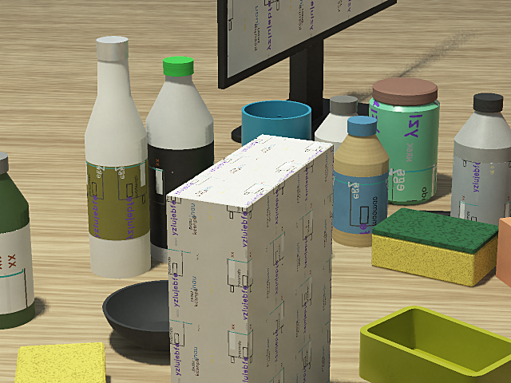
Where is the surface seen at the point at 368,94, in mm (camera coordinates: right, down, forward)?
(165, -142, 1952)

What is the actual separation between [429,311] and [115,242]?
0.329 metres

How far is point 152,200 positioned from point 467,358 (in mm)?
378

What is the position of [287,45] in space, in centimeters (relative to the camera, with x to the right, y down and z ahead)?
(4.0, -18.0, 165.2)

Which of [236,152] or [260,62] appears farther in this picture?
[260,62]

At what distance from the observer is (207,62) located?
214.0 centimetres

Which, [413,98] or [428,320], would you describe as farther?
[413,98]

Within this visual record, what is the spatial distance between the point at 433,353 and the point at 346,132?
35.7 centimetres

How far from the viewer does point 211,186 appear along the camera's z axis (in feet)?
2.954

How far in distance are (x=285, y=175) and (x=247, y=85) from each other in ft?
3.574

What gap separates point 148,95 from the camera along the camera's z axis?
76.79 inches

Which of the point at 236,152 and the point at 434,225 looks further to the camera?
the point at 434,225

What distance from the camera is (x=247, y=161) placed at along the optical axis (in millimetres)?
951

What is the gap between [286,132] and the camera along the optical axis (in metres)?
1.451

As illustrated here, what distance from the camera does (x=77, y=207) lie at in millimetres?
1494

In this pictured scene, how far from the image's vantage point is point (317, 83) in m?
1.780

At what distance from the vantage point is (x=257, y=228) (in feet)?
2.895
